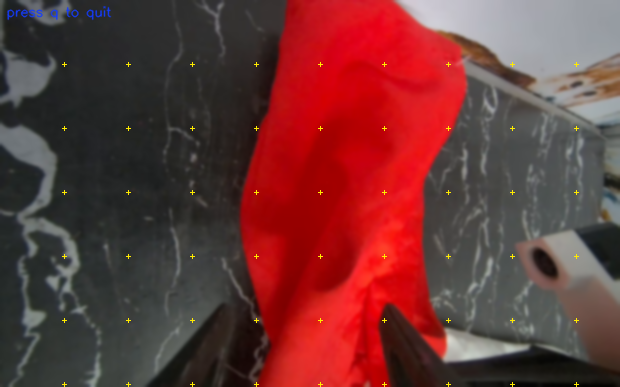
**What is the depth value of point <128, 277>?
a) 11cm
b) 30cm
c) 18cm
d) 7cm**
a

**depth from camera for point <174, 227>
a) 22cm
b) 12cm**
b

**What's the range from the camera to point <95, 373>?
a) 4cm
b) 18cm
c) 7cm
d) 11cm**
d

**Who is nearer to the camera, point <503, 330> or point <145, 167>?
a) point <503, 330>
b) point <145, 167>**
b

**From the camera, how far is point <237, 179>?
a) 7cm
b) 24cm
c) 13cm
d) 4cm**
c

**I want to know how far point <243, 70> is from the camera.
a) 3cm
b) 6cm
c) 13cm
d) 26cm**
c

